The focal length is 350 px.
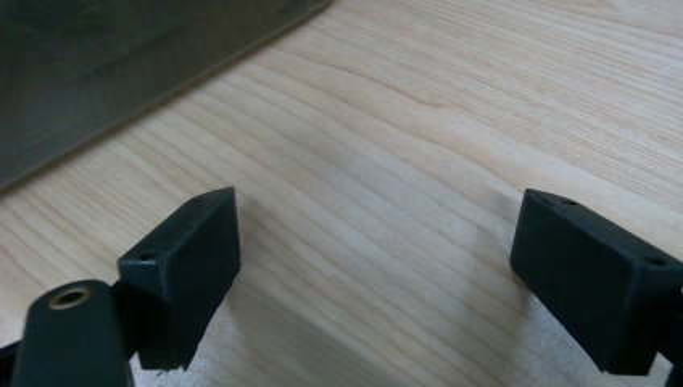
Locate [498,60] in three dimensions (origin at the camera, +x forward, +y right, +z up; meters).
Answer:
(0.139, 0.063, 0.053)

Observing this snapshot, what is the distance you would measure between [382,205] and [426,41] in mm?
79

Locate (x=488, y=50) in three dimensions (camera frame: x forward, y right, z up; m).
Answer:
(0.142, 0.060, 0.058)

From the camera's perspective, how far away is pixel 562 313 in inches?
2.89

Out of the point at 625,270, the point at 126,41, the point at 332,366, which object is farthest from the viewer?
the point at 126,41

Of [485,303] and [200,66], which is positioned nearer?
[485,303]

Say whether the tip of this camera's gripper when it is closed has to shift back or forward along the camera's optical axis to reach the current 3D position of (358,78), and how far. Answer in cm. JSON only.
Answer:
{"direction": "forward", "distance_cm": 2.3}

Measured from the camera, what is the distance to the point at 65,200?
0.112 meters

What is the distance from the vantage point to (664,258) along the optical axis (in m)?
0.060

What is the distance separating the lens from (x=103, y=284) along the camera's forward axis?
0.200 feet

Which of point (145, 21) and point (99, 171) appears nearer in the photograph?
point (99, 171)

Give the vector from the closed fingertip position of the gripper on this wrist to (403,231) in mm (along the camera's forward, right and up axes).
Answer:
(-7, 10, -5)

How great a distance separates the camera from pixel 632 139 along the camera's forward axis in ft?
0.397

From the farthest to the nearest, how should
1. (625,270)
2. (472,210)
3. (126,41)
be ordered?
(126,41), (472,210), (625,270)

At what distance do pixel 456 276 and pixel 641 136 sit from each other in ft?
0.287

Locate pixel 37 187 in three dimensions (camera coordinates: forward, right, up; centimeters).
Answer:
(11.4, -9.9, 0.2)

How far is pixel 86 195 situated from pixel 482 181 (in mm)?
128

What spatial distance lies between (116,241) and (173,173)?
27mm

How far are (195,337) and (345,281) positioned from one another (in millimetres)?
43

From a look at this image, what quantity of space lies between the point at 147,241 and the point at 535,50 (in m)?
0.154

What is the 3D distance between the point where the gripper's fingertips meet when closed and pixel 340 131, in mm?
32

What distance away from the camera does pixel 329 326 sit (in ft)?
0.306

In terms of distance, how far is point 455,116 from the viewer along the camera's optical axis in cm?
12.6

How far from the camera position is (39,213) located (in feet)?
0.359

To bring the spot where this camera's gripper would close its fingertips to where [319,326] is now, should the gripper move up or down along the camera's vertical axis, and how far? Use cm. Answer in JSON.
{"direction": "down", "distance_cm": 2.9}

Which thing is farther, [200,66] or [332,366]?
[200,66]

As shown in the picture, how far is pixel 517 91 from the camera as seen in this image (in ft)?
0.432
